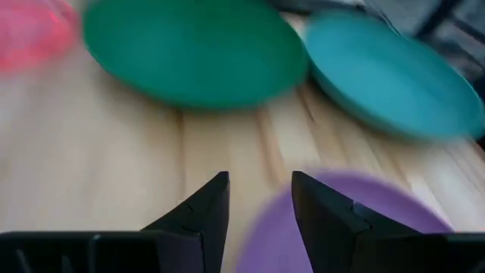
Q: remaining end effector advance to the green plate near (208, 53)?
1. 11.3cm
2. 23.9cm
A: 2
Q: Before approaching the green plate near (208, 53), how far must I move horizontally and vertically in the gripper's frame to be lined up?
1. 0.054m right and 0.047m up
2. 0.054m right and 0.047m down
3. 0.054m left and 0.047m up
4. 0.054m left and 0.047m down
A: 3
